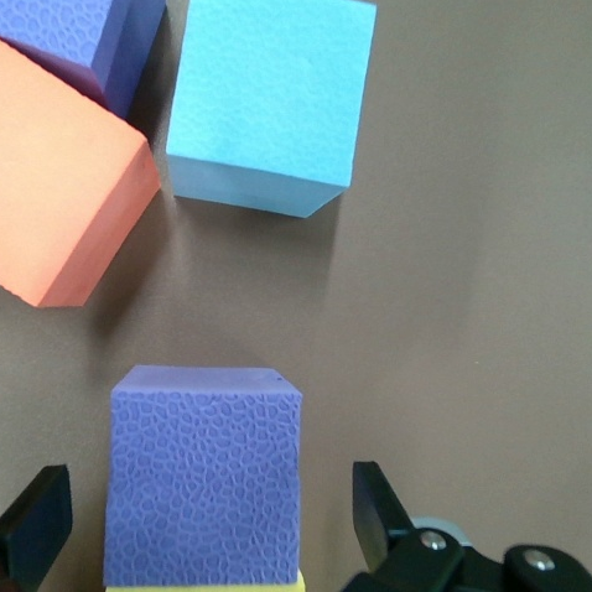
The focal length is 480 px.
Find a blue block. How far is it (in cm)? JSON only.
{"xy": [203, 512], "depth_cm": 14.4}
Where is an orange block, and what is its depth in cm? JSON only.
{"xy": [13, 171], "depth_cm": 14.2}
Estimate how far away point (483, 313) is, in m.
0.218
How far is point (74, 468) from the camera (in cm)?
20.0
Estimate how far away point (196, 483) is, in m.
0.144
